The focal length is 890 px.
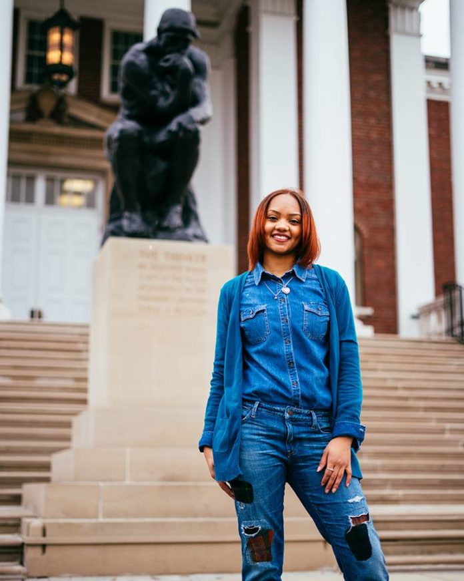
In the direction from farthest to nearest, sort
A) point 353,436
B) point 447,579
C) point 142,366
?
point 142,366, point 447,579, point 353,436

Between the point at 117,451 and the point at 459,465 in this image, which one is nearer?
the point at 117,451

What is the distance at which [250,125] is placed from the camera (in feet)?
63.9

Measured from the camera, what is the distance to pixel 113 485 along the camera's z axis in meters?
6.09

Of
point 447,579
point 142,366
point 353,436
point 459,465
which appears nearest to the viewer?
point 353,436

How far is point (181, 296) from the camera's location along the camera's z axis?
7406 mm

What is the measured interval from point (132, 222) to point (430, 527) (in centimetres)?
347

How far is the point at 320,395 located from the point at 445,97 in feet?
68.7

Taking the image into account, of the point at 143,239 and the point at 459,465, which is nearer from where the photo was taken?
the point at 143,239

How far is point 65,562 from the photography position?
5.69m

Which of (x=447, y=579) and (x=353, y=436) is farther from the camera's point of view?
(x=447, y=579)

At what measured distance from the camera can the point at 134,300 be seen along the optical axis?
23.8ft

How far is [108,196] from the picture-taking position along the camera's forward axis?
62.9ft

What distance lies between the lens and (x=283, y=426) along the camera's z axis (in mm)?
2898

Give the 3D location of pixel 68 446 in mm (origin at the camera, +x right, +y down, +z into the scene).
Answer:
(-1646, 1565, 8961)

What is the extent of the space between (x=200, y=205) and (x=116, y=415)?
13673mm

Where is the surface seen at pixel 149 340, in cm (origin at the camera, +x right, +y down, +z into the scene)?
(-67, 41, 721)

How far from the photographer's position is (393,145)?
20.3 meters

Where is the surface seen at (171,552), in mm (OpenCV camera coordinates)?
(-394, 1710, 5824)

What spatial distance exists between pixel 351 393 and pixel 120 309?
444cm

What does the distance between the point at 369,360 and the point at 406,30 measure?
1092 centimetres

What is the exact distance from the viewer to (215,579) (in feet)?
18.4

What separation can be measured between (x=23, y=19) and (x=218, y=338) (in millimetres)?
18089
